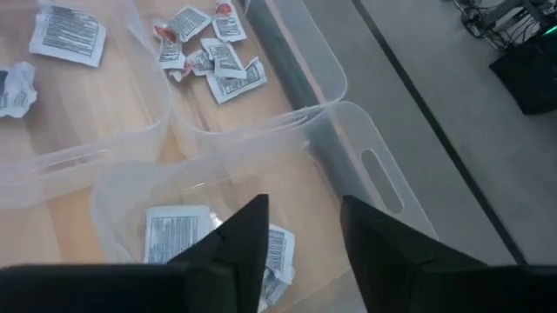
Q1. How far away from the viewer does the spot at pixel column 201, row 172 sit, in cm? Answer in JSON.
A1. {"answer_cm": 24.6}

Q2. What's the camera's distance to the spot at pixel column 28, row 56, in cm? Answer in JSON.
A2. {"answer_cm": 23.5}

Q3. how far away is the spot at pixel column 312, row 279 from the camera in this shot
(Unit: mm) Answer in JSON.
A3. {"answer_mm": 241}

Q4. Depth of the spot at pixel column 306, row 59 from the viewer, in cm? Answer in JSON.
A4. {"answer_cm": 27.4}

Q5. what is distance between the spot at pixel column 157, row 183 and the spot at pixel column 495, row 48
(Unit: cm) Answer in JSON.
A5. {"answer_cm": 277.0}

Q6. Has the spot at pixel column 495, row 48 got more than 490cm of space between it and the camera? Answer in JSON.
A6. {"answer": false}

